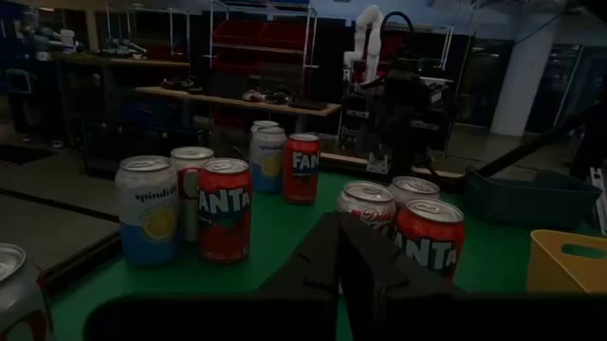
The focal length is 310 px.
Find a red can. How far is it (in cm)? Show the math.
Pixel: (302, 155)
Opposite edges: (299, 203), (302, 134)
Size in pixels = √((302 − 299)² + (203 − 134)²) = 69 px
True size ≈ 12.8 cm
Distance from the camera = focal length × true size / size in pixels = 310 × 12.8 / 69 = 57.5 cm
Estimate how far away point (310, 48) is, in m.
3.391
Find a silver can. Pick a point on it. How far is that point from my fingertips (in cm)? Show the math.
Where the fingertips would meet: at (334, 227), depth ≈ 11.0 cm
Silver can: at (191, 157), depth ≈ 38.7 cm
Forward = object depth − fingertip depth = 38.7 − 11.0 = 27.7 cm
Right of the fingertips ≈ -15.5 cm
Down from the fingertips ≈ -3.9 cm
Straight-line distance = √(forward² + right² + down²) = √(27.7² + (-15.5)² + (-3.9)²) = 32.0 cm
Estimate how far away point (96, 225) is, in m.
2.009
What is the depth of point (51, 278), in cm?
31.2
